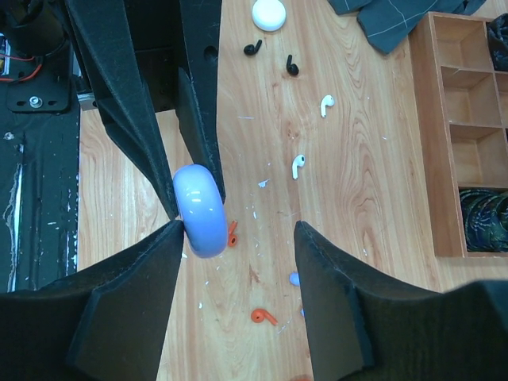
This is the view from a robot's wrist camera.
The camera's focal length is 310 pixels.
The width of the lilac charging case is 20 mm.
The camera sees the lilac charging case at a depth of 145 mm.
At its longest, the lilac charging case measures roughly 46 mm.
